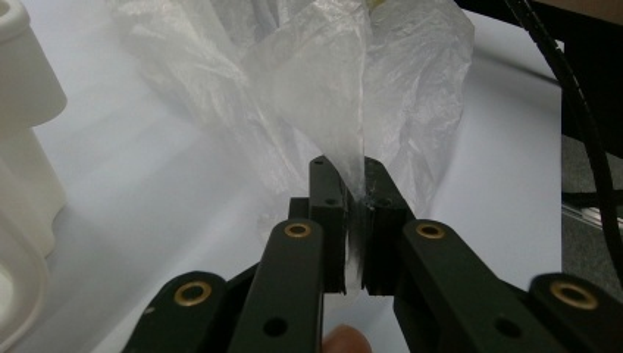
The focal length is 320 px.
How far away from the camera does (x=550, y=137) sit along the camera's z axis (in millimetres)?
209

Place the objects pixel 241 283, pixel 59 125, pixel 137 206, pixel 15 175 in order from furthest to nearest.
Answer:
pixel 59 125 > pixel 137 206 > pixel 15 175 > pixel 241 283

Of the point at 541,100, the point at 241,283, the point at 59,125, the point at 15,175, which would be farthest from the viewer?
the point at 541,100

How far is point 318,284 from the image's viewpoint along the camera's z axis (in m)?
0.058

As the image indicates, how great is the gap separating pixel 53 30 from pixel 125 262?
7.69 inches

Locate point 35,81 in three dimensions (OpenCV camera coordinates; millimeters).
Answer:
(-66, -23, 76)

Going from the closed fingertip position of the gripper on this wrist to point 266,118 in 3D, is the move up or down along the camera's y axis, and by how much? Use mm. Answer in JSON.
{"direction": "up", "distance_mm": 32}

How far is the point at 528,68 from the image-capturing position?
270 millimetres

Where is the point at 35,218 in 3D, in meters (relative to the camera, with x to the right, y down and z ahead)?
(-0.089, 0.013, 0.102)

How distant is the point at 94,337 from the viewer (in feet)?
0.333

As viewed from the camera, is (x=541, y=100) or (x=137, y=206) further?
(x=541, y=100)

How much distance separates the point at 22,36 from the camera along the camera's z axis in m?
0.070

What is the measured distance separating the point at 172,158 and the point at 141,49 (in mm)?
97

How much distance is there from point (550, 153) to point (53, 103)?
0.804 ft

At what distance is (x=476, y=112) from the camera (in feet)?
0.711

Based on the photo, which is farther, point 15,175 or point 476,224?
point 476,224

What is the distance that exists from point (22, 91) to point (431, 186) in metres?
0.161

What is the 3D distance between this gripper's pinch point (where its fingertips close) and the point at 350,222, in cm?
2.5

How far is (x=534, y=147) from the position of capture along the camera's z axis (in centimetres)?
20.0

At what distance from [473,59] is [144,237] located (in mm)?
276

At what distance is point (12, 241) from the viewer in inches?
2.90

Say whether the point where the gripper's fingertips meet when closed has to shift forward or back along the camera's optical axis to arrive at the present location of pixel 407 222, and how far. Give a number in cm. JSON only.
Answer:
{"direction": "back", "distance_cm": 3.5}

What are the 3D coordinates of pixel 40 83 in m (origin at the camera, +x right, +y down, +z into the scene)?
(-0.066, -0.023, 0.077)

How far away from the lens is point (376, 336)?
11.3cm

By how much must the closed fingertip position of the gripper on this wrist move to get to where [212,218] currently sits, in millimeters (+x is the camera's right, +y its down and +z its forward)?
(-52, 16, 25)

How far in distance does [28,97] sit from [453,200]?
0.547 feet

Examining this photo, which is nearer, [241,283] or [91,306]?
[241,283]
